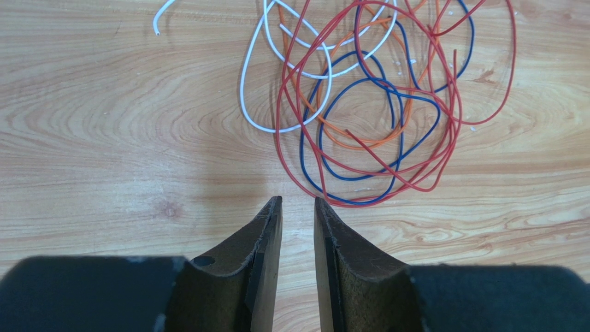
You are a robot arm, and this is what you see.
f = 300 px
Looking at the surface at (293, 268) and the surface at (137, 31), what sits nearer the lens is the surface at (137, 31).
Measured from the camera, the surface at (56, 235) is 16 cm away.
Between the surface at (133, 127) and the surface at (317, 25), the greater distance from the camera belongs to the surface at (317, 25).
The picture puts the surface at (304, 244) at a depth of 21 cm.
In camera coordinates, the surface at (327, 146) has a depth of 21 cm.
Going straight from the surface at (327, 146) to the surface at (317, 25) covers 8 cm.
